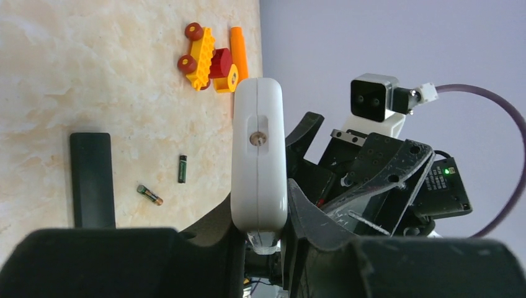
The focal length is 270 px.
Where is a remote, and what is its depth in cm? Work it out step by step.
Pixel: (258, 161)
Edge pixels: (232, 166), (286, 166)
Apparent span = 286 - 232 = 54 px
Actual span ≈ 1.8 cm
Depth = focal length * actual span / apparent span = 270 * 1.8 / 54 = 9.0 cm
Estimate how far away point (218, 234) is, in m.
0.077
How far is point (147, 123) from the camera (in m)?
0.347
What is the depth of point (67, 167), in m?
0.245
